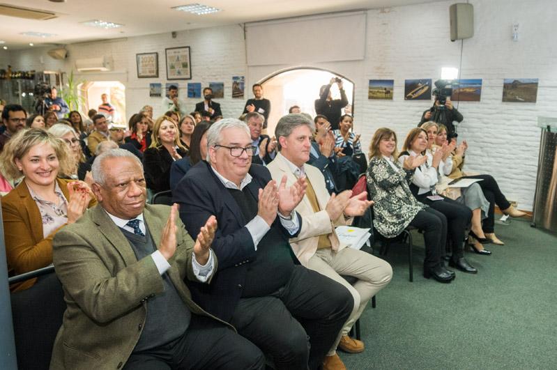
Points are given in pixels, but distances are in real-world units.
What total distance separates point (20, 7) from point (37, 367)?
795cm

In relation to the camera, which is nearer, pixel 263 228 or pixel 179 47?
pixel 263 228

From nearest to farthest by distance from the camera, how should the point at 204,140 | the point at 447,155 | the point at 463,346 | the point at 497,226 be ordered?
1. the point at 463,346
2. the point at 204,140
3. the point at 447,155
4. the point at 497,226

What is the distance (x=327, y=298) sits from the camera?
2.04 m

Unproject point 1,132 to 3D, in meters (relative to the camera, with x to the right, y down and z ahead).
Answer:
(-3.60, -0.68, 5.05)

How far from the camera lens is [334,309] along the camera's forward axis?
80.0 inches

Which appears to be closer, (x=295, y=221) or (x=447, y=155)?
(x=295, y=221)

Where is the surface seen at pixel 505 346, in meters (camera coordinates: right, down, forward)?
(1.50, 1.07, 2.58)

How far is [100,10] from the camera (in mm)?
7496

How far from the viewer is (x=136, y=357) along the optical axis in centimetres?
146

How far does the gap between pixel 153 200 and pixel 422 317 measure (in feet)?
7.20

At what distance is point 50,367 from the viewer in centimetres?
143

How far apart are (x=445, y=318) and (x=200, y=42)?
8458 millimetres

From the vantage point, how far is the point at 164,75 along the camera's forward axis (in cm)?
1024

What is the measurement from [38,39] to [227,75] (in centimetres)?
669

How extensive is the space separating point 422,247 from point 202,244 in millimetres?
3558

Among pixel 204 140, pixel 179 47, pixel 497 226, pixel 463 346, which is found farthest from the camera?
pixel 179 47

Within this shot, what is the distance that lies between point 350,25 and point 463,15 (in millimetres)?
1970

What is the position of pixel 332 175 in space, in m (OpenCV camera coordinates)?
(0.49, -0.08, 3.56)

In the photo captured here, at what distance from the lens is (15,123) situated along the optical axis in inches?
187

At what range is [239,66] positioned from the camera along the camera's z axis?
8.84 m

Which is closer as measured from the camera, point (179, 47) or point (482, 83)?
point (482, 83)

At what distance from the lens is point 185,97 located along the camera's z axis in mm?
9938
